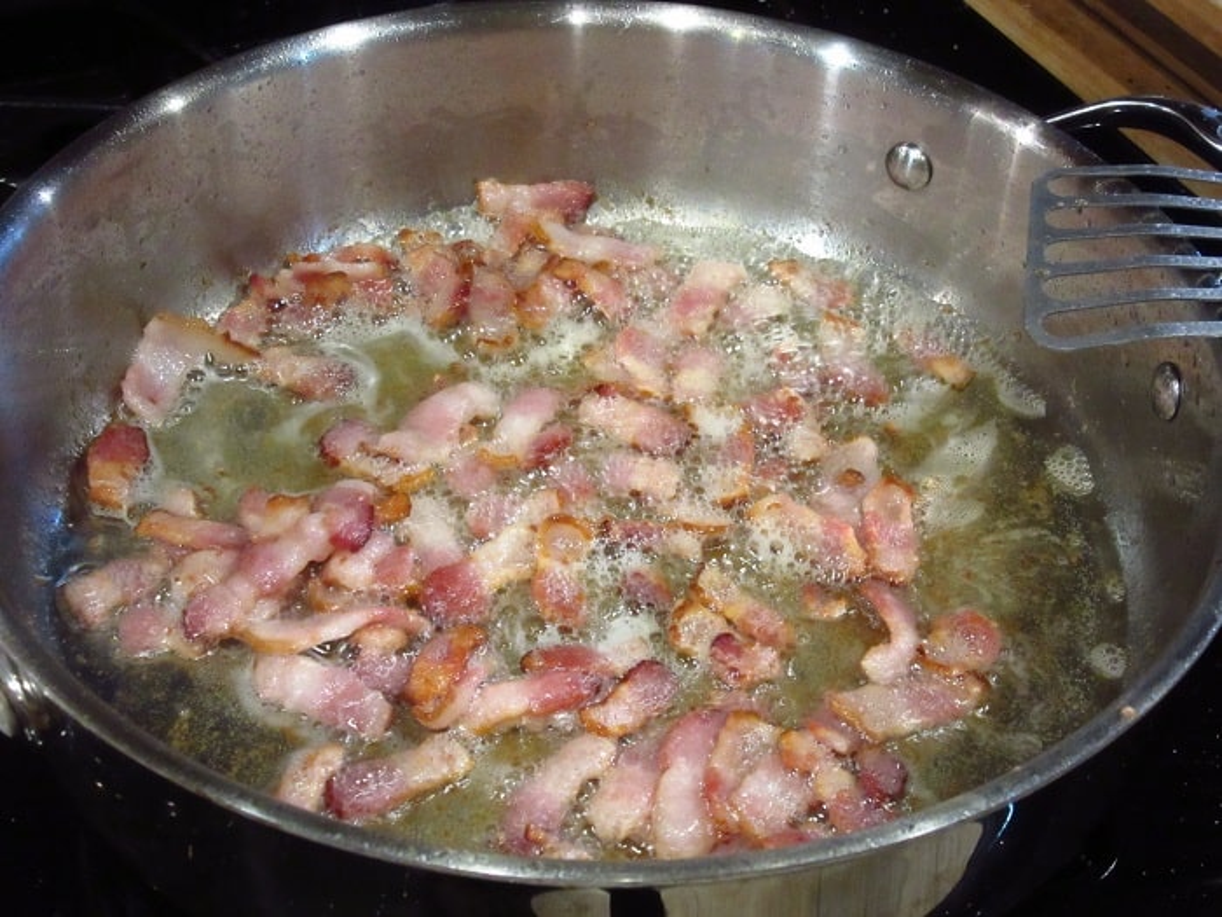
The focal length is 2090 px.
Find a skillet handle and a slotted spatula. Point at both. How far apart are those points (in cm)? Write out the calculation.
Skillet handle: at (1153, 119), depth ≈ 57.8 cm
Slotted spatula: at (1123, 255), depth ≈ 58.6 cm
Gap in the image plane ≈ 3.7 cm
Depth gap = 58.6 − 57.8 = 0.8 cm
Straight-line distance = √(gap in the image plane² + depth gap²) = √(3.7² + 0.8²) = 3.8 cm
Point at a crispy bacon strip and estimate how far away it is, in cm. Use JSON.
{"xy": [397, 778], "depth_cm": 51.2}
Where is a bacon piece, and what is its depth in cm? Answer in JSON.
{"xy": [323, 627], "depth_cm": 54.2}
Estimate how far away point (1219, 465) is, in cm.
55.1
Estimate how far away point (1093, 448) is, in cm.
61.4
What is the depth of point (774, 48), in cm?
63.9
